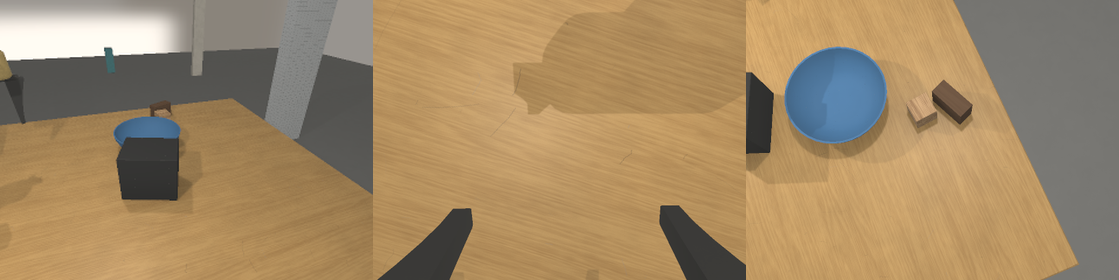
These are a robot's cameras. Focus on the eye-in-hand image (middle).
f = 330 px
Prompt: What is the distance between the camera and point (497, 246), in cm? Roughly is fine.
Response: 27 centimeters

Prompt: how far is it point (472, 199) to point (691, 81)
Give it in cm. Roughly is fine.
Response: 18 centimeters

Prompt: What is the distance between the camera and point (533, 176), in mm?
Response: 251 millimeters

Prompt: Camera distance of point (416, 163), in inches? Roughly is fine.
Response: 10 inches

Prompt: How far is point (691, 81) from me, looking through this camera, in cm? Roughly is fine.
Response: 23 centimeters

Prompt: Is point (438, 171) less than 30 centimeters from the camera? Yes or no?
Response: yes

